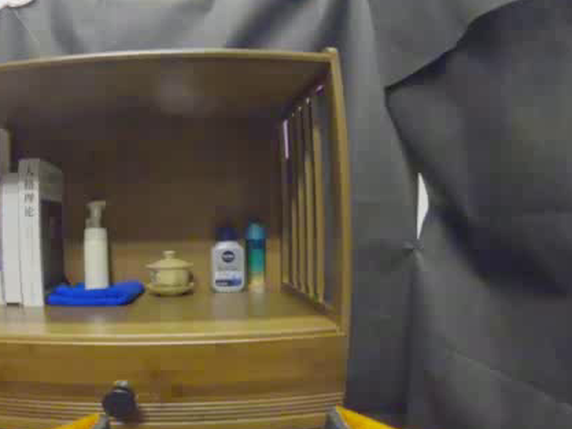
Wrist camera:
Euclidean the pump bottle at x=96, y=247–the wooden cabinet at x=136, y=348 (centimetres): 36
Euclidean the dark round knob at x=120, y=400–the countertop stand books at x=22, y=235 (centimetres): 37
Euclidean the point at x=81, y=34–the small lidded pot at x=169, y=273 (centimetres): 89
